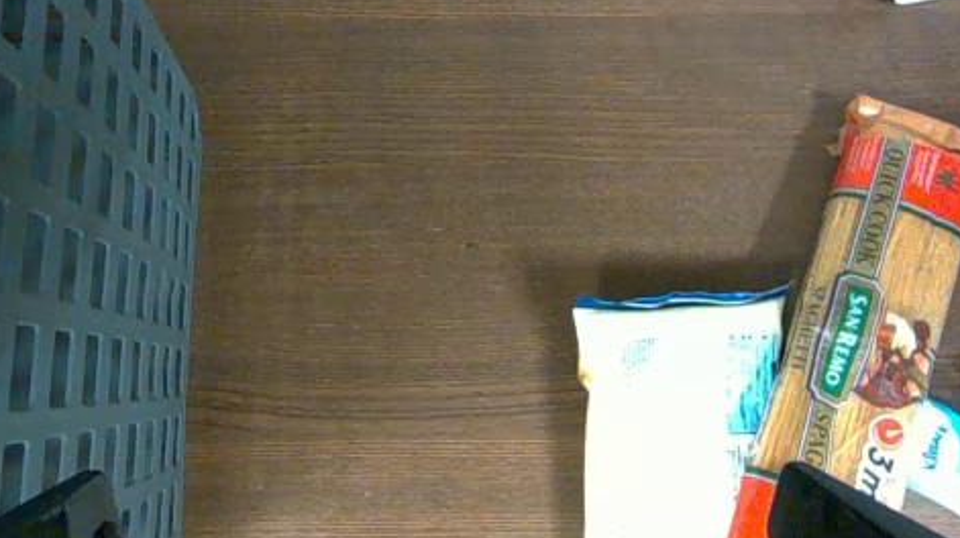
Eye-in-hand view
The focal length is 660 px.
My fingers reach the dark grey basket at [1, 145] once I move 13.6 centimetres left, 1.9 centimetres up and 12.4 centimetres forward.
